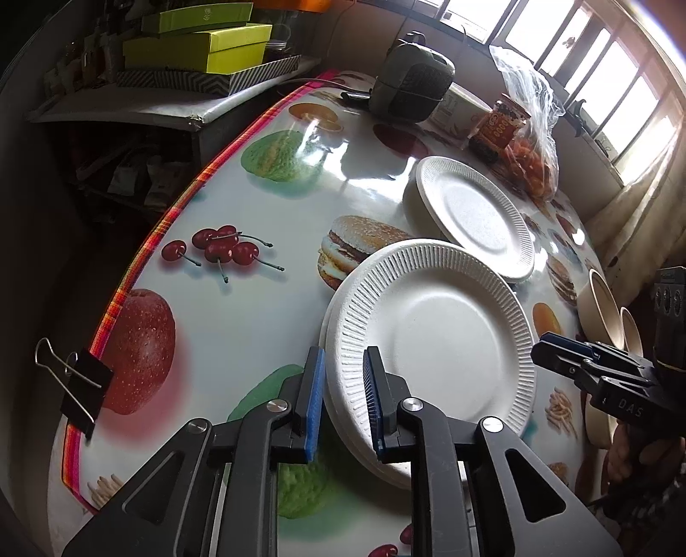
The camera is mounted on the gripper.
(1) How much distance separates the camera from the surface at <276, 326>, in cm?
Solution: 15.2 cm
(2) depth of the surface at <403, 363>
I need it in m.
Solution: 0.153 m
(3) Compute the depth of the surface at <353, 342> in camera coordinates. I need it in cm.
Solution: 14.1 cm
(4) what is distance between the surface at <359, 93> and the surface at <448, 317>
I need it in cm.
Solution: 36.7 cm
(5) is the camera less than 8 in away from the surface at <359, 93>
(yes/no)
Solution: No
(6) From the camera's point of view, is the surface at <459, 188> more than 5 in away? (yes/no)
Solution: Yes
